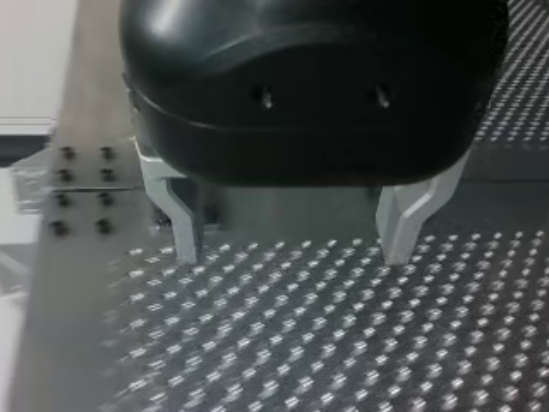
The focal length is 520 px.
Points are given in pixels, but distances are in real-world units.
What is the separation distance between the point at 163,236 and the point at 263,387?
0.434ft

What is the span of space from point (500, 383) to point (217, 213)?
0.709 ft

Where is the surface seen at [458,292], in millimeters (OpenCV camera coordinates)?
(127, 60, 362)

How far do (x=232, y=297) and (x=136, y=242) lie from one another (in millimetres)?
79

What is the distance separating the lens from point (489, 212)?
0.442 meters

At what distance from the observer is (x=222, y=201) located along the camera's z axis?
0.400 m

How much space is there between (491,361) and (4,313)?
31.2 centimetres

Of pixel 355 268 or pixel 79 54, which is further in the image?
pixel 79 54

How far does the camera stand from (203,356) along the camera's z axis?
0.291 meters

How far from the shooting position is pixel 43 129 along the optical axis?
0.493 meters

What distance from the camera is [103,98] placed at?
49.2 centimetres

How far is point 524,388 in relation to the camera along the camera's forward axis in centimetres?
30.8

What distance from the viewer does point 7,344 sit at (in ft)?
1.051

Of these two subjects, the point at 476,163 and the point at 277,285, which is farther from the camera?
the point at 476,163

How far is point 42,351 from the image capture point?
0.278 metres

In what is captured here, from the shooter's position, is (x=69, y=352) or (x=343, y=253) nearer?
(x=69, y=352)

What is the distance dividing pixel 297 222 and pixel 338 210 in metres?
0.040

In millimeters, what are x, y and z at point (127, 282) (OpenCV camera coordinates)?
(-92, 48, 324)

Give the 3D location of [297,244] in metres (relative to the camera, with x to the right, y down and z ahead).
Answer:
(0.017, 0.028, 0.375)

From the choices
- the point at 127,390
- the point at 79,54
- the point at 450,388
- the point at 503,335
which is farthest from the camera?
the point at 79,54

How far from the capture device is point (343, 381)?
11.52 inches

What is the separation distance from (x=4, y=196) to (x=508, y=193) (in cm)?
43.6

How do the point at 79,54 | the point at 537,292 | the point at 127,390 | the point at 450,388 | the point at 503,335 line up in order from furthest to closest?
the point at 79,54
the point at 537,292
the point at 503,335
the point at 450,388
the point at 127,390
